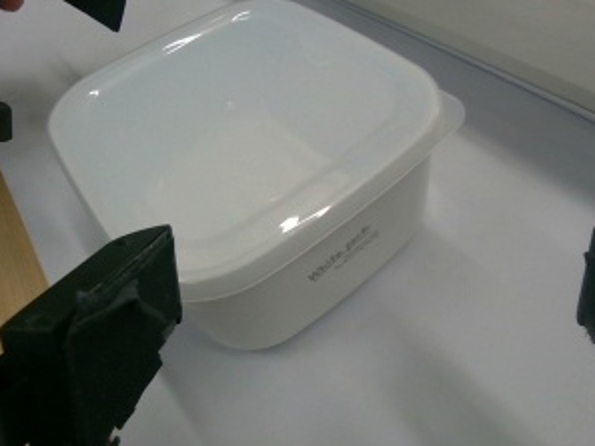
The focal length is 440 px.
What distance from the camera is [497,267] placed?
0.543ft

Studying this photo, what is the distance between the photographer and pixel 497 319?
0.154 m

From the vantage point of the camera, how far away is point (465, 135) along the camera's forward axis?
0.684 ft

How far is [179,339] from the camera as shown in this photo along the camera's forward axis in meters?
0.178

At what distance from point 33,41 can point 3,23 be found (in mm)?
55

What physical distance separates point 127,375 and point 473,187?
164mm

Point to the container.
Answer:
(247, 149)

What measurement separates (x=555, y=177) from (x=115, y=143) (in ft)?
0.589

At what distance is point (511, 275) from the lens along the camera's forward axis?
0.532 feet

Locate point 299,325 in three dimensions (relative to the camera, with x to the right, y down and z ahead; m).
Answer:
(0.001, 0.038, 0.162)

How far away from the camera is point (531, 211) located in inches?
6.94

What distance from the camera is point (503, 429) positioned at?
134mm

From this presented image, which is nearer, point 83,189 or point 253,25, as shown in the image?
point 83,189

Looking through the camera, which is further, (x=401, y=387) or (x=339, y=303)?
(x=339, y=303)

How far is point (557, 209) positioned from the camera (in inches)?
6.84

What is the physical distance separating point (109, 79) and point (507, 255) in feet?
0.558

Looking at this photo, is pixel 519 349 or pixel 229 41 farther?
pixel 229 41

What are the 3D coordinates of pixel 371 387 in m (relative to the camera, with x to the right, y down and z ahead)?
(0.026, 0.057, 0.151)
